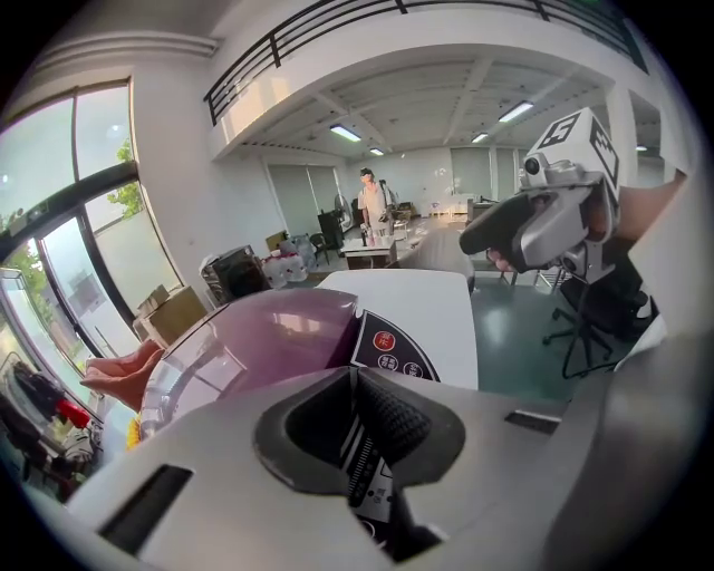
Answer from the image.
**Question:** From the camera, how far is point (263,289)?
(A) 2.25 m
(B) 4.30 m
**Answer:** A

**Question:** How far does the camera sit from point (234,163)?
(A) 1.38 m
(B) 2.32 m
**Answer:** B

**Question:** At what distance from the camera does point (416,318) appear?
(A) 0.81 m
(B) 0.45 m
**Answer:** B

